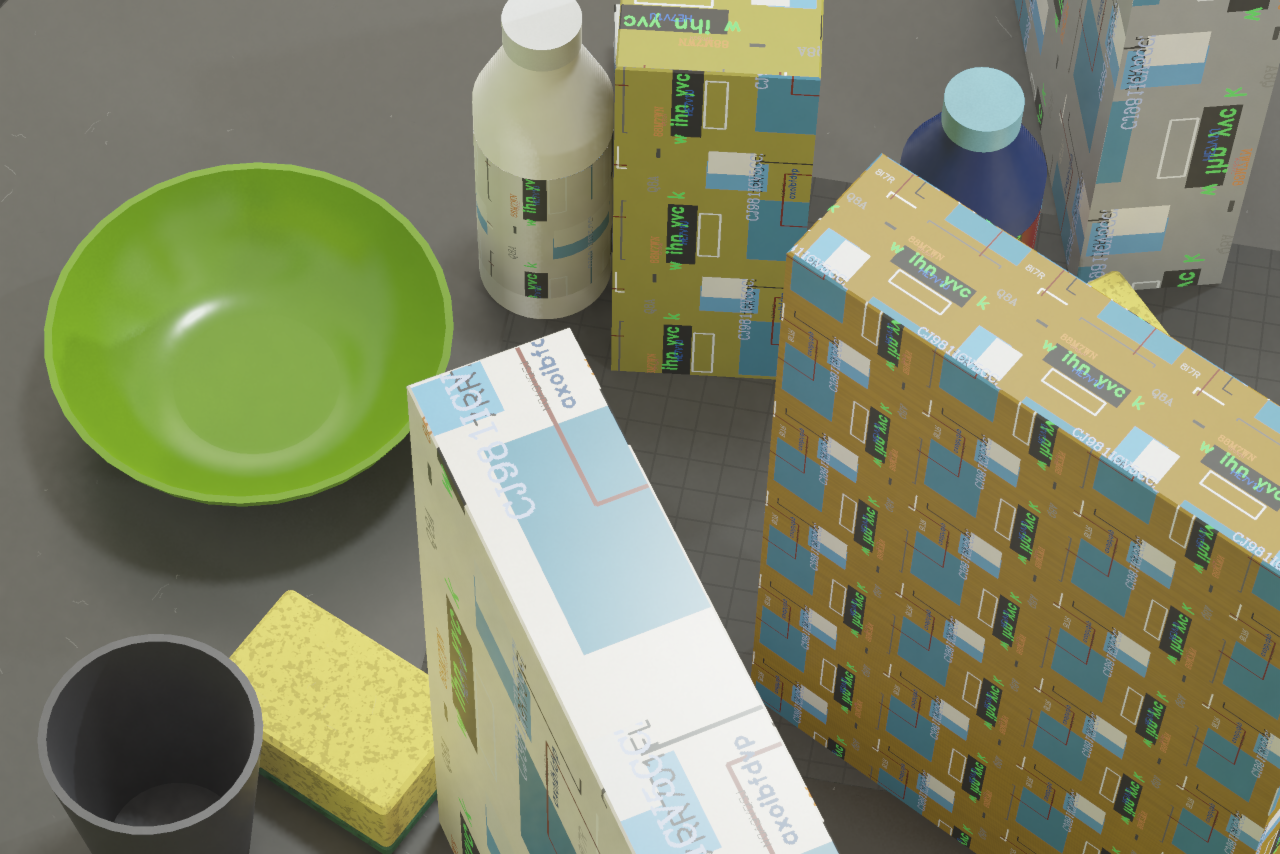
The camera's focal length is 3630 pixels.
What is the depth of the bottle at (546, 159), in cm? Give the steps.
Actual size ~ 5.3 cm
Edge pixels: (474, 159), (612, 159)
Size in the image = 612 - 474 = 138 px
Distance = focal length * actual size / size in the image = 3630 * 5.3 / 138 = 139.4 cm
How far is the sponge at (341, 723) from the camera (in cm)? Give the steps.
Actual size ~ 9.0 cm
Edge pixels: (233, 653), (436, 784)
Size in the image = sqrt((436 - 233)**2 + (784 - 653)**2) = 242 px
Distance = focal length * actual size / size in the image = 3630 * 9.0 / 242 = 135.0 cm
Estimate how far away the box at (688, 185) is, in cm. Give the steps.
Actual size ~ 7.3 cm
Edge pixels: (614, 182), (810, 190)
Size in the image = sqrt((810 - 614)**2 + (190 - 182)**2) = 196 px
Distance = focal length * actual size / size in the image = 3630 * 7.3 / 196 = 135.2 cm
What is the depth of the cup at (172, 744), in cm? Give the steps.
Actual size ~ 7.7 cm
Edge pixels: (38, 744), (261, 744)
Size in the image = 261 - 38 = 223 px
Distance = focal length * actual size / size in the image = 3630 * 7.7 / 223 = 125.3 cm
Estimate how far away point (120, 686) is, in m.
1.30
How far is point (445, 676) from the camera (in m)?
1.22
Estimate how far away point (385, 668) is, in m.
1.34
